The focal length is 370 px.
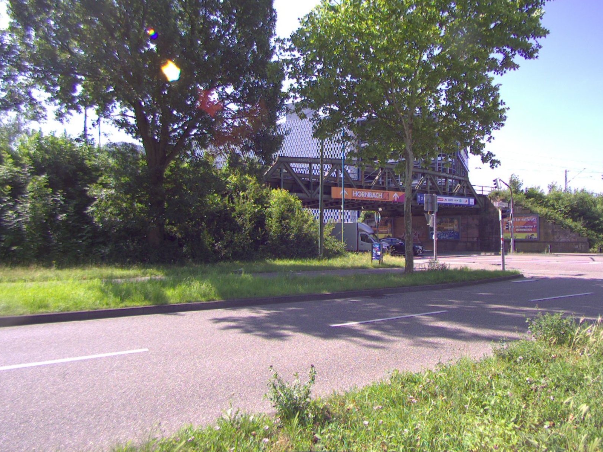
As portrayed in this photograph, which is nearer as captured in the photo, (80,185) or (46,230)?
(46,230)

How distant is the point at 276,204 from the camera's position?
22502 mm

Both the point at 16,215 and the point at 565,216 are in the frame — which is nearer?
the point at 16,215

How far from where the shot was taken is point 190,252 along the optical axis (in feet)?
68.0

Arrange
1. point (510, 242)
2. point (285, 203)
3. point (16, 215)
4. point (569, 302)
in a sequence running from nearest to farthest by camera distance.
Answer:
point (569, 302)
point (16, 215)
point (285, 203)
point (510, 242)

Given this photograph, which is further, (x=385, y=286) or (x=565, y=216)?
(x=565, y=216)

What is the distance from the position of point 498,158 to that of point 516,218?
30.2 meters

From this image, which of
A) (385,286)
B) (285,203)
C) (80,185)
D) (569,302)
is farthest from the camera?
(285,203)

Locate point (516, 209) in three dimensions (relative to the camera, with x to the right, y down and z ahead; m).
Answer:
(24.84, -1.76, 41.74)

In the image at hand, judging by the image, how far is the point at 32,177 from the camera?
67.9ft

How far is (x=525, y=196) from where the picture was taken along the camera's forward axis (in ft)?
142

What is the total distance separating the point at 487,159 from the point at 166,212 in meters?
15.1

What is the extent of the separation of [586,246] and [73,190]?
4656cm

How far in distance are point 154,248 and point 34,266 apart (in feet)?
16.3

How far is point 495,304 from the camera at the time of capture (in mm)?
8304

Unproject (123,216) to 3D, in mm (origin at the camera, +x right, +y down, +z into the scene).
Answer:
(-9157, -489, 19617)

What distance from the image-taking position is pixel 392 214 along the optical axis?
160 feet

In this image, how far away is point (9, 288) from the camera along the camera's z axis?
9.33 metres

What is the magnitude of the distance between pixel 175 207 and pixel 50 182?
6.51 metres

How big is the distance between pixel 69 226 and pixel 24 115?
223 inches

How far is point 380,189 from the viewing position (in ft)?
122

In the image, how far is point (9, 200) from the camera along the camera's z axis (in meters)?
18.3

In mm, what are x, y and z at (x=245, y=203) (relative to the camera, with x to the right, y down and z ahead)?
(-3497, -1376, 23459)
